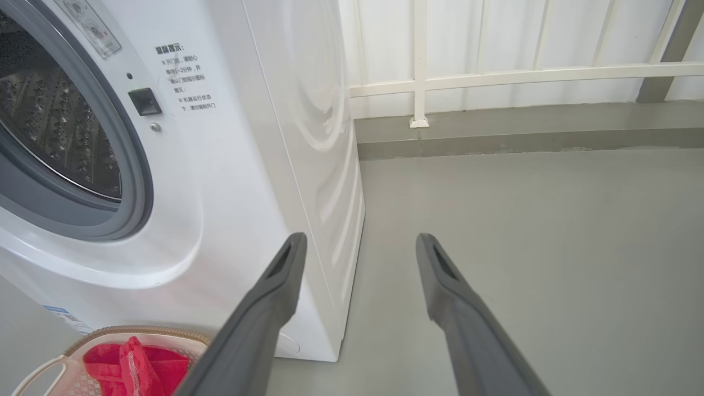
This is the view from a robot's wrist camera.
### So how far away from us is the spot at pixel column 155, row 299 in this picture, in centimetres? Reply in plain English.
Looking through the camera, the spot at pixel column 155, row 299 is about 41.1 centimetres away.

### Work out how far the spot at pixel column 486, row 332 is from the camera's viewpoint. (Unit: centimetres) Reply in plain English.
Measured from the camera, the spot at pixel column 486, row 332 is 6.4 centimetres away.

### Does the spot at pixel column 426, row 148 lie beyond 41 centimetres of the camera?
yes

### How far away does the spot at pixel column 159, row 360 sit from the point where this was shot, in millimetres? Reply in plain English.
The distance between the lens and the spot at pixel column 159, row 360 is 415 millimetres.

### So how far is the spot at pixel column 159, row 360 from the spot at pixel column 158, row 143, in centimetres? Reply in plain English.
The direct distance between the spot at pixel column 159, row 360 and the spot at pixel column 158, row 143 works out to 35.7 centimetres.

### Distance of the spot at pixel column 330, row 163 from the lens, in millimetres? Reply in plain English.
The spot at pixel column 330, row 163 sits 456 millimetres from the camera.

